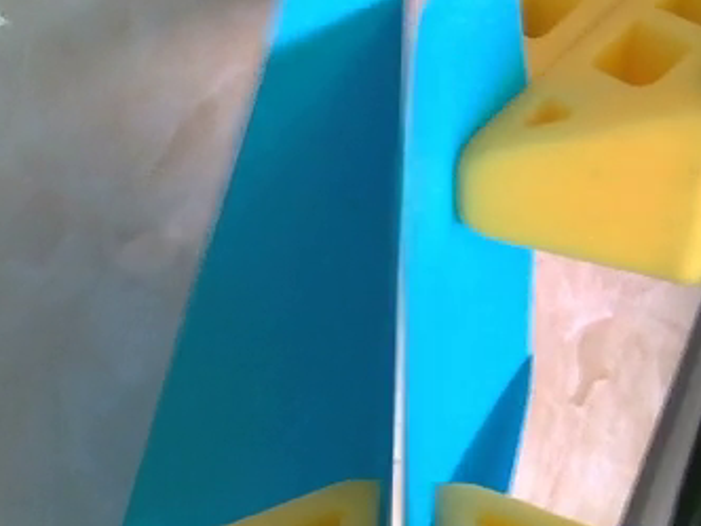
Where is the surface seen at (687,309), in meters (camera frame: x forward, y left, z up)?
(0.416, -0.172, -0.024)

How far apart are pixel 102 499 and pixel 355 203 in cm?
7.9

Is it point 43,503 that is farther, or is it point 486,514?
point 43,503

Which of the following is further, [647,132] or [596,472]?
[596,472]

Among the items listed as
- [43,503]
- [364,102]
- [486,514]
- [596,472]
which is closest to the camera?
[486,514]

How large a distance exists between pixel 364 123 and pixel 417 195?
0.048 feet

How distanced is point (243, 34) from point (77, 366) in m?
0.075

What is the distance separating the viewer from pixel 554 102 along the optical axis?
0.097m

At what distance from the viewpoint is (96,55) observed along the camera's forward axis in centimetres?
14.7

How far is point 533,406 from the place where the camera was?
0.280m

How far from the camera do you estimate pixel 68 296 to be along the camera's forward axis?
145 millimetres

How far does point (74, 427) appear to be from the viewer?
146mm

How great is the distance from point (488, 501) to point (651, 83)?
0.052 metres

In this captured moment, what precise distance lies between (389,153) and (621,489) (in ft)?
0.938

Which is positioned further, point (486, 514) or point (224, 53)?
point (224, 53)

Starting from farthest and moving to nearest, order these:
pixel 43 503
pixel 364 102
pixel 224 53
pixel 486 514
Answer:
pixel 224 53
pixel 43 503
pixel 364 102
pixel 486 514

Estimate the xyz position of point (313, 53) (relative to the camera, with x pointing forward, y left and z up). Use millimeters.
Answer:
(109, 5, 28)

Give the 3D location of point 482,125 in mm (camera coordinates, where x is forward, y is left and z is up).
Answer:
(101, -16, 17)

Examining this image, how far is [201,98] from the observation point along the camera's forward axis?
0.166 m

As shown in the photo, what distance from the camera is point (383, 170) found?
107 mm

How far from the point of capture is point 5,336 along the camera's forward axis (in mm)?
136

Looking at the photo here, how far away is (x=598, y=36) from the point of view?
98mm

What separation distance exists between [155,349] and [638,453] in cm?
27.0
